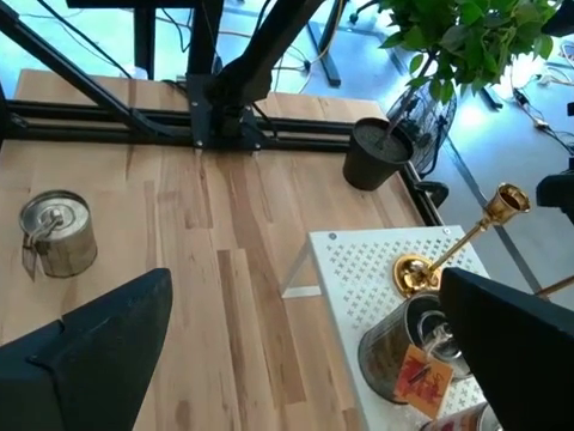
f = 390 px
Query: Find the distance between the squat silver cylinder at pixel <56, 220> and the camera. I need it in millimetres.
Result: approximately 459 millimetres
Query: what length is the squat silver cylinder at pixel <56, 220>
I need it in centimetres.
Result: approximately 11.5 centimetres
